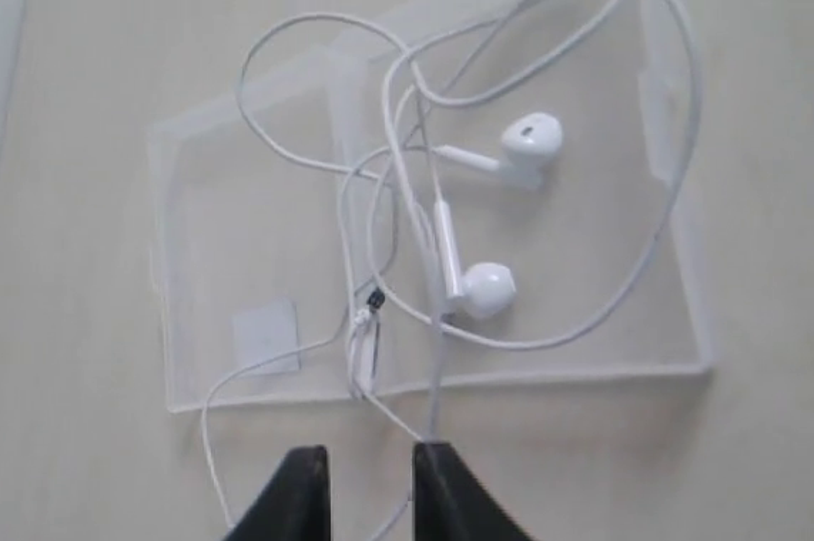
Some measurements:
If this photo were rotated 180 degrees, which would then sit nearer the top edge, the white earphones at x=448, y=242 or the label at x=265, y=338?
the label

Which side of the image has the buds at x=532, y=143 in it, left or right?
right

Where would the buds at x=532, y=143 land, bottom or top, once the image is given a quarter-turn clockwise?
bottom

A graduated filter darkens the photo progressively toward its bottom edge. Which of the label at x=265, y=338 or the white earphones at x=448, y=242 gets darkened more?
the label

Would shifting the label at x=265, y=338 to the right, in the camera's view, reduce its clearance from the white earphones at x=448, y=242?
yes

If something is placed just right of the label at x=265, y=338 in the picture, is it on the side of the label at x=265, y=338 that faces the white earphones at x=448, y=242?
yes

